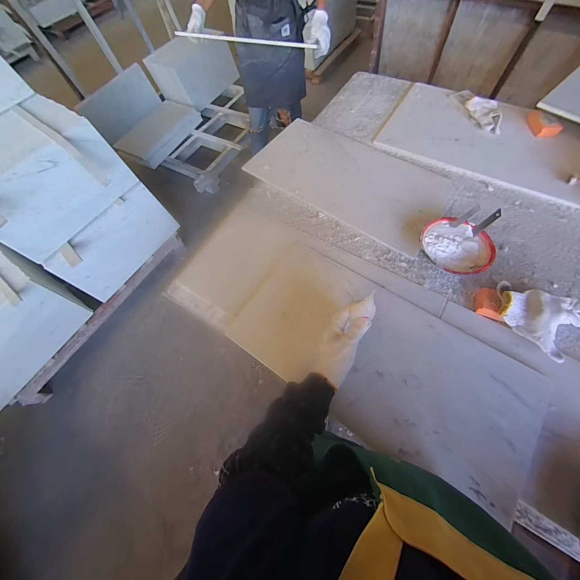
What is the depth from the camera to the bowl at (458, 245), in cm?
62.8
